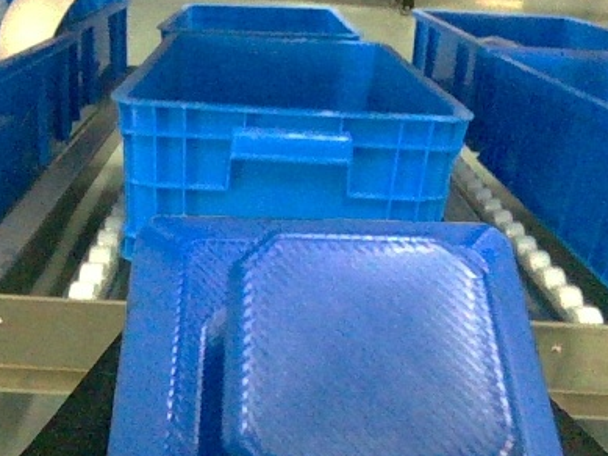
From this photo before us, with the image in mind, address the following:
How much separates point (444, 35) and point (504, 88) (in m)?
0.28

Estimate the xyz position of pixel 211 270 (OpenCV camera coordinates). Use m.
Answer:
(-0.010, 0.005, 0.067)

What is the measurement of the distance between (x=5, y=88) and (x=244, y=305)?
2.172 feet

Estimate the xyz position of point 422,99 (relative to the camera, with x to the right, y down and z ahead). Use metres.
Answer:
(0.125, -0.138, 0.678)

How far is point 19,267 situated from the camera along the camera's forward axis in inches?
22.39

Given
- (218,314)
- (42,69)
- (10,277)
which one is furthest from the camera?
(42,69)

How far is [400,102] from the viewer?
76.9 cm

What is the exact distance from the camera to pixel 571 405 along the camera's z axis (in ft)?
1.93

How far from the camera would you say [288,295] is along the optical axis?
0.210ft

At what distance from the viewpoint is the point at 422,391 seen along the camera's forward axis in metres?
0.06

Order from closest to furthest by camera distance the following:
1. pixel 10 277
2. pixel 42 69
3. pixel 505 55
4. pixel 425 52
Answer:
pixel 10 277, pixel 42 69, pixel 505 55, pixel 425 52

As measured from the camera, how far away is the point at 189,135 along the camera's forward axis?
1.758 feet

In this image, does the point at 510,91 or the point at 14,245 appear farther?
the point at 510,91

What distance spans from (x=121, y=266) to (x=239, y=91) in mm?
395

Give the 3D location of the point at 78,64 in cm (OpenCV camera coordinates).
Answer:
(-34.3, -24.9, 92.8)

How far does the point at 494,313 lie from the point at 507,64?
0.86 m

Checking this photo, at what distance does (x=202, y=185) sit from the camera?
0.56 meters

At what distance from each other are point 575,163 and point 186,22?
0.82 metres

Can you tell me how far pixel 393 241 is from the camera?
6.9 cm

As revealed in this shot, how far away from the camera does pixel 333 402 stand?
0.06 m

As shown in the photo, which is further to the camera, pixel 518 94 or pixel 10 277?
pixel 518 94

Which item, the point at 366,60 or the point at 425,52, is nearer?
the point at 366,60
